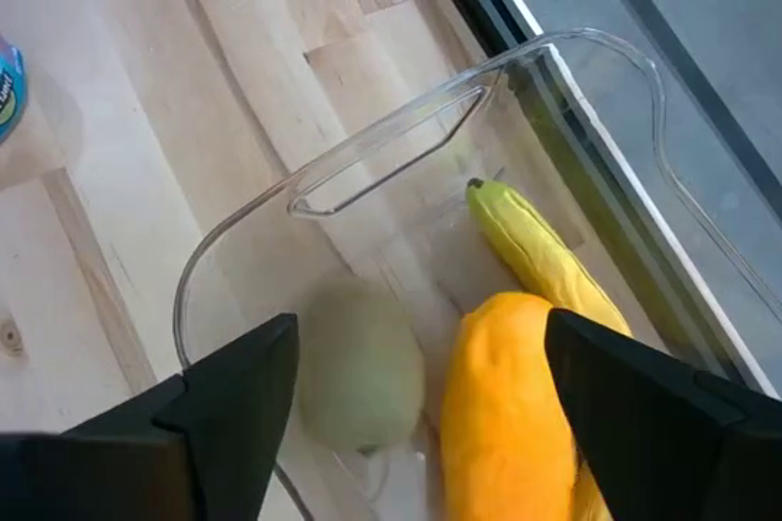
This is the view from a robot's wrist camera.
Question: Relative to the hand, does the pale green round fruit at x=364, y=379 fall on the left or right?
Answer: left

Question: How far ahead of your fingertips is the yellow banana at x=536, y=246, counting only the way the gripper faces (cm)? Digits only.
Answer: 10.1

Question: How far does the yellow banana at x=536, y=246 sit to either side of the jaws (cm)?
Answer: 5.5 to the right

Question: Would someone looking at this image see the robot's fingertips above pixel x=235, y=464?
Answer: Yes.

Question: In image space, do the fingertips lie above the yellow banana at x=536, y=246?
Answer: No.

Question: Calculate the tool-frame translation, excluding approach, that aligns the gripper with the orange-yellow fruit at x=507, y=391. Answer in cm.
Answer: 3.4 to the right / 5.4 down

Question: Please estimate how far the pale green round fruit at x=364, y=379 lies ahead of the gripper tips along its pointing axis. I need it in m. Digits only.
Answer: 0.090

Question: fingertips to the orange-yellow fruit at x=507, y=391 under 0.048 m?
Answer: No.

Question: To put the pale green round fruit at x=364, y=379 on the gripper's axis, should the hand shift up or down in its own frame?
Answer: down

